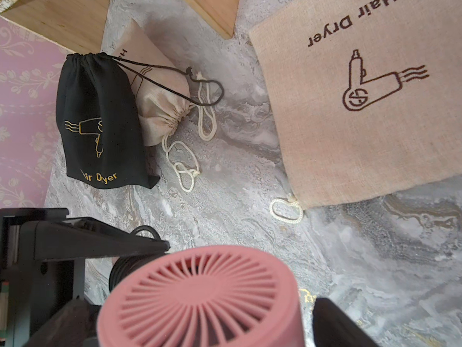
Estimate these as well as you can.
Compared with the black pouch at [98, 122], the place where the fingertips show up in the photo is lower.
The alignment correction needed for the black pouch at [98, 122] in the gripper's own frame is 160 mm to the left and 42 mm down.
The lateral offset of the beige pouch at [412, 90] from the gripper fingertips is 207 mm to the right.
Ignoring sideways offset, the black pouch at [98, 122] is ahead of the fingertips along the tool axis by 342 mm.
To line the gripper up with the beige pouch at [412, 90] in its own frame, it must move 37 mm up.
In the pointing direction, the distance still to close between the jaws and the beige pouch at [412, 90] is 193 mm.
